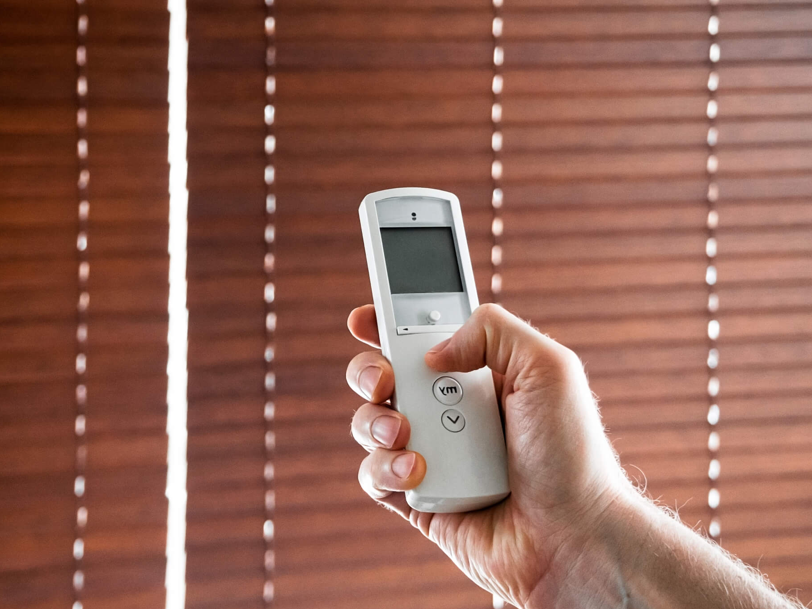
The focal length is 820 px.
How wide must the gripper open to fit around the white remote control near x=423, y=323 in millimeters? A rough figure will do. Just the number.
47

Can u tell how long the white remote control near x=423, y=323 is
In millimeters, please. A rough figure will do. Just the number.
146

What's the grasp width for the remote control display screen near x=421, y=260 in millimeters? A rough figure will do. Just the number.
34

